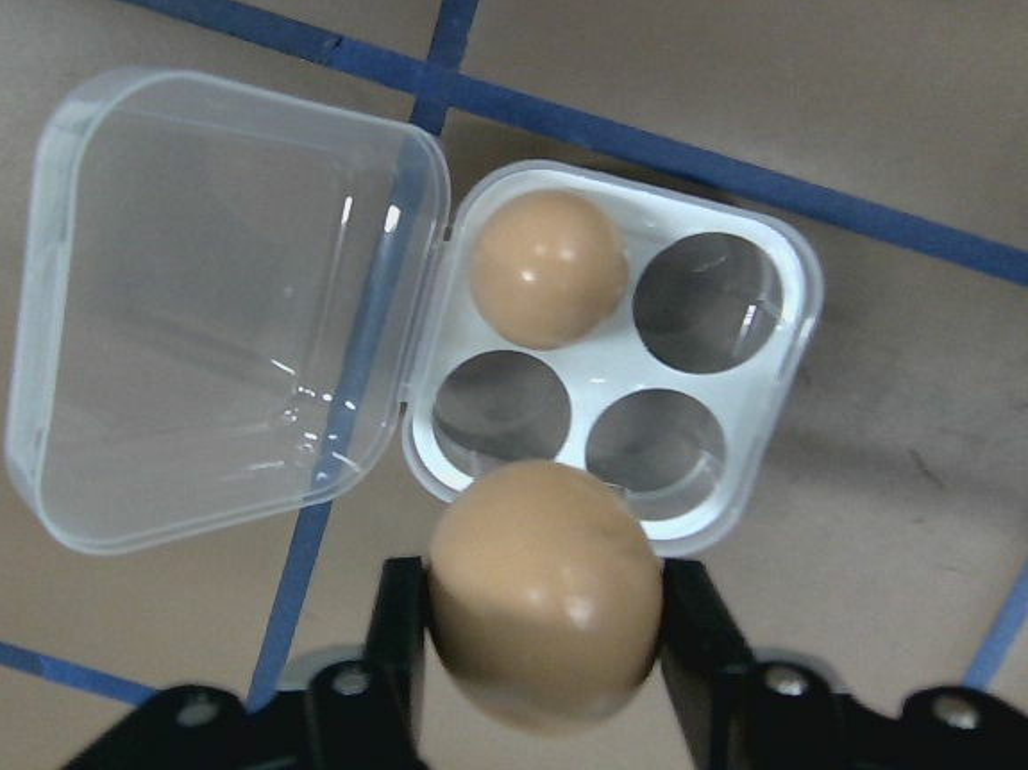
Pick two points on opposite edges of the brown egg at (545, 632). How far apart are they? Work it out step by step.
Physical size ≈ 4.7 cm
Opposite edges: (545, 461), (545, 735)
Apparent size = 735 - 461 = 274 px
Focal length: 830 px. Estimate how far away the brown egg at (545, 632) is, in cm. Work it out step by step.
Distance from the camera = focal length * physical size / apparent size = 830 * 4.7 / 274 = 14.2 cm
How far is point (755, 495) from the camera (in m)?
0.278
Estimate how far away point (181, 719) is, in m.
0.102
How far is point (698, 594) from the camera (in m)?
0.136
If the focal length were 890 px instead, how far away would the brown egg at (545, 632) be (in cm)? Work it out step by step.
Distance from the camera = focal length * physical size / apparent size = 890 * 4.7 / 274 = 15.3 cm
